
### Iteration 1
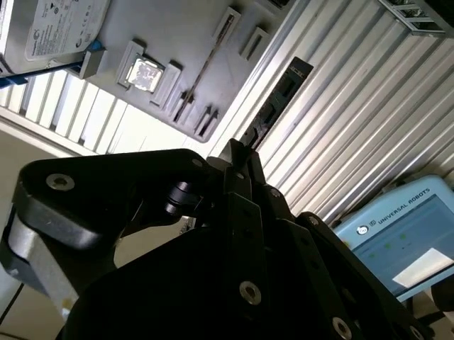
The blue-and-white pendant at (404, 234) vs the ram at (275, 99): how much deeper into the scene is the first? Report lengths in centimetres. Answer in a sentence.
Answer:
The extra depth of the blue-and-white pendant at (404, 234) over the ram at (275, 99) is 27.8 cm.
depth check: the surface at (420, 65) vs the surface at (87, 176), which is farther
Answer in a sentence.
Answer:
Between the surface at (420, 65) and the surface at (87, 176), the more distant from the lens is the surface at (420, 65).
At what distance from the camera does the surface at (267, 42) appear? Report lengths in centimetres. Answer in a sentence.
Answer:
Measured from the camera, the surface at (267, 42) is 32.0 cm away.

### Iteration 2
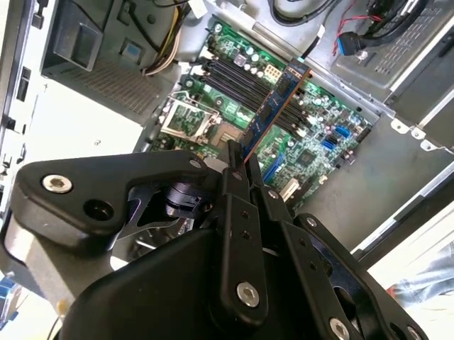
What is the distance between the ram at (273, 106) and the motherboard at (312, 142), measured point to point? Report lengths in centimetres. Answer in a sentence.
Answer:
The actual distance between the ram at (273, 106) and the motherboard at (312, 142) is close to 25.3 cm.
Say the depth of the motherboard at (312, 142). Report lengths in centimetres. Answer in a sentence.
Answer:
The picture puts the motherboard at (312, 142) at a depth of 38.5 cm.

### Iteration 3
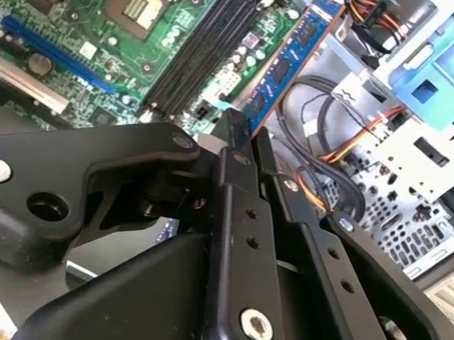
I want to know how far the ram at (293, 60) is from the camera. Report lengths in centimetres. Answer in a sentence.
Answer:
The estimated depth of the ram at (293, 60) from the camera is 14.4 cm.
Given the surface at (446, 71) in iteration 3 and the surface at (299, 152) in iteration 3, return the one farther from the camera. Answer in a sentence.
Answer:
Comparing how far the surface at (446, 71) in iteration 3 and the surface at (299, 152) in iteration 3 are from the camera, the farther is the surface at (299, 152) in iteration 3.
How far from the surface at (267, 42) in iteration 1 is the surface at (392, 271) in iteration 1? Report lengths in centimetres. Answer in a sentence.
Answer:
The segment joining the surface at (392, 271) in iteration 1 and the surface at (267, 42) in iteration 1 has a length of 41.5 cm.

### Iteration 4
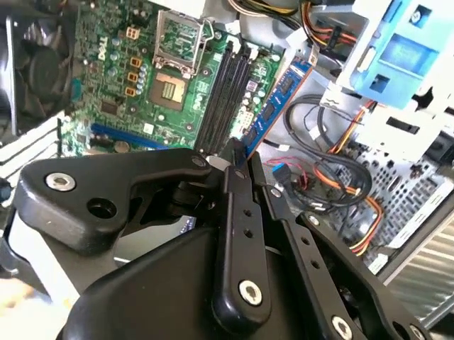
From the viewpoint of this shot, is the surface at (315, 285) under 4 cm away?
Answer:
no
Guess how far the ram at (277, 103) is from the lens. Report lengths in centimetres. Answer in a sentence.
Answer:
The ram at (277, 103) has a depth from the camera of 14.4 cm.
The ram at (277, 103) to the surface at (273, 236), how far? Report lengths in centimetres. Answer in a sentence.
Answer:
The ram at (277, 103) and the surface at (273, 236) are 7.3 cm apart.
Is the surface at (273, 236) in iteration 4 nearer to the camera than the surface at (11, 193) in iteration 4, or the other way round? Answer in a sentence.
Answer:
Of the surface at (11, 193) in iteration 4 and the surface at (273, 236) in iteration 4, the shallower in depth is the surface at (273, 236) in iteration 4.
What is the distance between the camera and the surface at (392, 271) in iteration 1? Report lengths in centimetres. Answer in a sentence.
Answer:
The camera's distance to the surface at (392, 271) in iteration 1 comes out to 46.2 cm.
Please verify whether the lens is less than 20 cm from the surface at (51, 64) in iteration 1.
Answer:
no
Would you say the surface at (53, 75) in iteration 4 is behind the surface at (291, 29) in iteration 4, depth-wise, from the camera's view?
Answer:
no
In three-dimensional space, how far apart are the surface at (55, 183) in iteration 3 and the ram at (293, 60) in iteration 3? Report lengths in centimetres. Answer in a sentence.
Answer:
The surface at (55, 183) in iteration 3 and the ram at (293, 60) in iteration 3 sit about 10.0 cm from each other.
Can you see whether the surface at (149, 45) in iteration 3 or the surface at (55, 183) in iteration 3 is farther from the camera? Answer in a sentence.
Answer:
Of the surface at (149, 45) in iteration 3 and the surface at (55, 183) in iteration 3, the one with the larger depth is the surface at (149, 45) in iteration 3.
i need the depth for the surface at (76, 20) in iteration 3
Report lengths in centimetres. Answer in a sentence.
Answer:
Looking through the camera, the surface at (76, 20) in iteration 3 is about 33.4 cm away.
